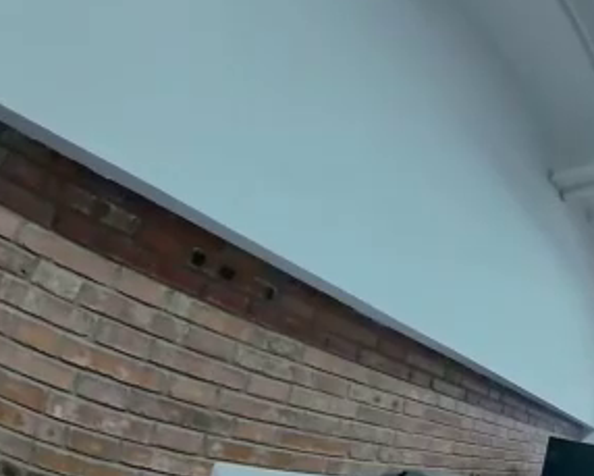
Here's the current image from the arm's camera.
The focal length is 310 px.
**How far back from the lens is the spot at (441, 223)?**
around 101.6 centimetres

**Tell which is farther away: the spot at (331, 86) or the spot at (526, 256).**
the spot at (526, 256)

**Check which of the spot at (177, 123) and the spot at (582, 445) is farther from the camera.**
the spot at (582, 445)

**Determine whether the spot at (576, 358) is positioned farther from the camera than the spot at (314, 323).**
yes

